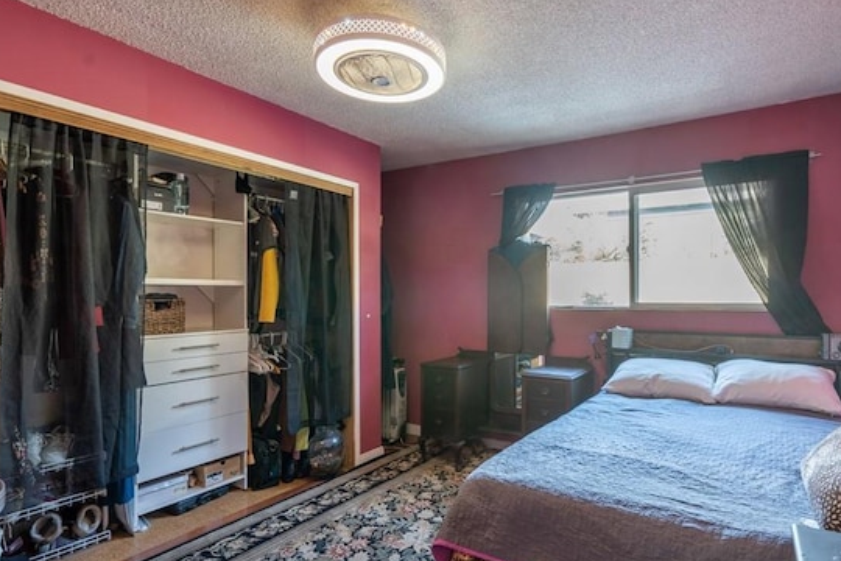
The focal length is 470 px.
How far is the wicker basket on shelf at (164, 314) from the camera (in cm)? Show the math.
Opposite edges: (164, 293), (164, 334)
Physical span ≈ 25.2 cm
Span in pixels = 334 − 293 = 41 px
Distance from the camera = focal length × physical span ÷ span in pixels = 470 × 25.2 ÷ 41 = 288.9 cm
